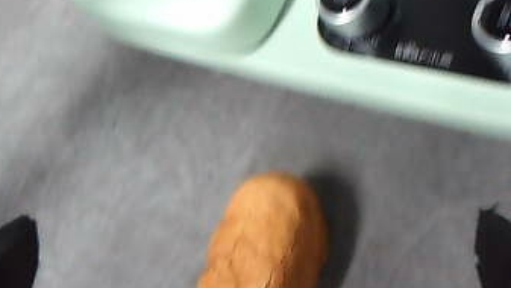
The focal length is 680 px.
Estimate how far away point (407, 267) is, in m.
0.344
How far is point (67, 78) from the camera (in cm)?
57.5
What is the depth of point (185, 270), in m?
0.419
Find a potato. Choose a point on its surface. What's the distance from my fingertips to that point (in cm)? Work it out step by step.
Where the fingertips would meet: at (261, 236), depth ≈ 12.3 cm
Potato: at (264, 262), depth ≈ 33.8 cm
Ahead = object depth − fingertip depth = 33.8 − 12.3 = 21.5 cm
Right of the fingertips ≈ 0.3 cm
Down from the fingertips ≈ 6.5 cm
Straight-line distance = √(ahead² + right² + down²) = √(21.5² + 0.3² + 6.5²) = 22.5 cm
